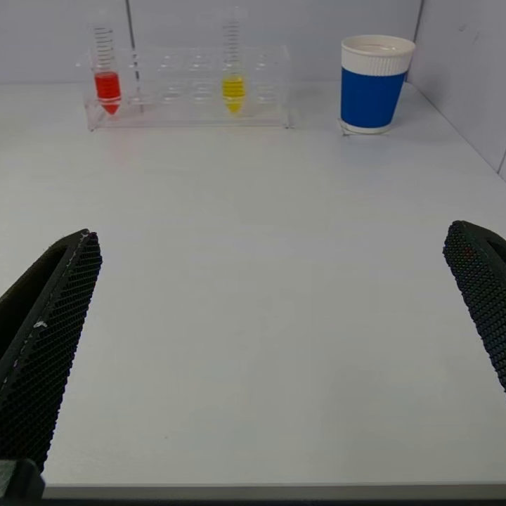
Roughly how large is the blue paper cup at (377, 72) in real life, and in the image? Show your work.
Actual size ≈ 11.1 cm
Edges: (376, 132), (378, 35)
Size in the image = √((378 − 376)² + (132 − 35)²) = 97 px
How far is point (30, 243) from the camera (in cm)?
35.9
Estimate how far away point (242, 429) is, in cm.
23.2
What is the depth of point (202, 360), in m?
0.266
